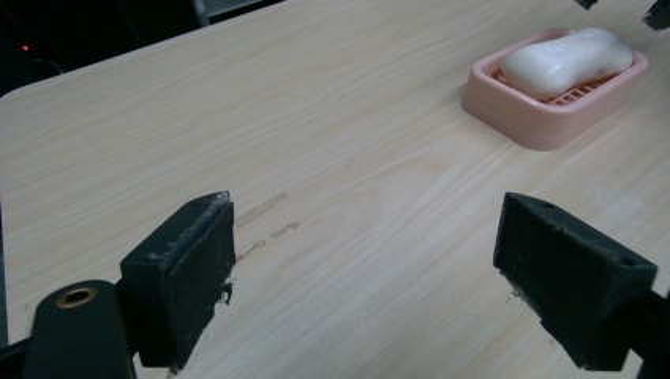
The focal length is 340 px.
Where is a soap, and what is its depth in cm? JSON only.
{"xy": [564, 60], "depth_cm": 24.2}
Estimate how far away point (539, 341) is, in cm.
16.9
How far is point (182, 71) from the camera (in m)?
0.36
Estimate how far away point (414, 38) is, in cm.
37.6
